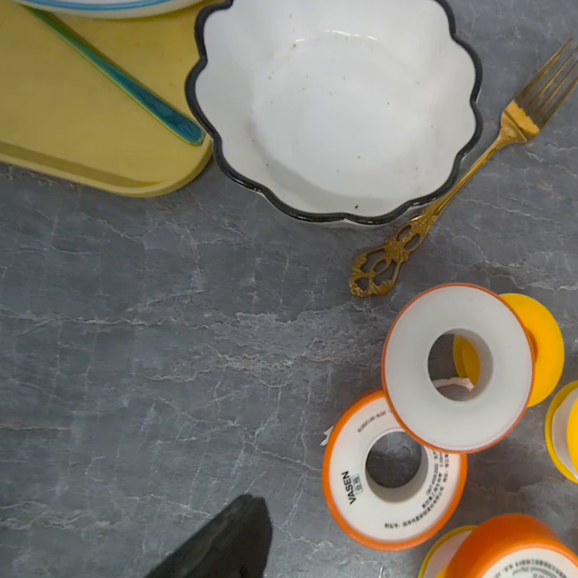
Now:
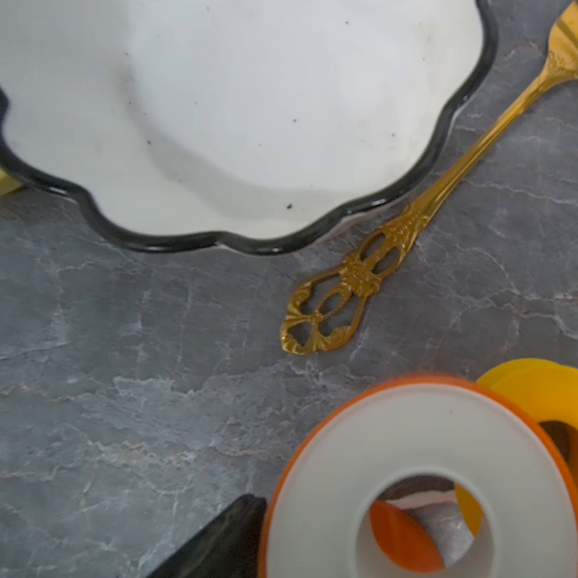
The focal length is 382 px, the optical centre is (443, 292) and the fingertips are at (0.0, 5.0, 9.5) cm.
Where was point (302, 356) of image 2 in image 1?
[362, 298]
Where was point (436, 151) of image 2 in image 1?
[453, 178]
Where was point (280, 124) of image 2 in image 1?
[349, 158]
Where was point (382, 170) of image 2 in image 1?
[411, 188]
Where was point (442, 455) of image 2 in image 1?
[466, 320]
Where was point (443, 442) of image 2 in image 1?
[466, 313]
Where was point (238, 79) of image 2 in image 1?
[322, 131]
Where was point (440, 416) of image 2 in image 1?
[464, 301]
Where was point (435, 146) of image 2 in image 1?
[453, 175]
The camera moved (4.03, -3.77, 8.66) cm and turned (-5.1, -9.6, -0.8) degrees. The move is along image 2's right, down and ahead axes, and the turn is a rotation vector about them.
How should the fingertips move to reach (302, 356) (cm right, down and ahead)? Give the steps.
In image 1: (362, 298)
Lens distortion: small
With the camera's turn undone = (362, 298) rotated by (5.1, 9.6, 0.8) degrees = (427, 263)
Parallax in x = 427 − 302 = 125 px
Pixels from centre = 427 − 443 = -16 px
Depth = (focal length × move right − pixels from centre × move ahead) / parallax = (382 × 4.03 − (-16) × 8.66) / 125 = (1539.46 − (-138.56)) / 125 = 1678.02 / 125 = 13.4 cm
Right of the camera ≈ -5.0 cm
Down from the camera ≈ 2.1 cm
Offset = (right, down, depth) − fingertips = (-5.0, 2.1, 13.4) − (0.0, 5.0, 9.5) = (-5.0, -2.9, 3.9) cm
Between the fingers? no
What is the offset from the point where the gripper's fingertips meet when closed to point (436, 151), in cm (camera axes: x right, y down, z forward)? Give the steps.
In image 1: (453, 178)
Lens distortion: small
With the camera's turn undone = (453, 178) rotated by (5.1, 9.6, 0.8) degrees = (521, 138)
Parallax in x = 521 − 436 = 85 px
Pixels from centre = 521 − 443 = 78 px
Depth = (focal length × move right − pixels from centre × move ahead) / parallax = (382 × 4.03 − 78 × 8.66) / 85 = (1539.46 − 675.48) / 85 = 863.98 / 85 = 10.2 cm
Right of the camera ≈ -0.2 cm
Down from the camera ≈ -3.5 cm
Offset = (right, down, depth) − fingertips = (-0.2, -3.5, 10.2) − (0.0, 5.0, 9.5) = (-0.2, -8.5, 0.7) cm
Between the fingers? no
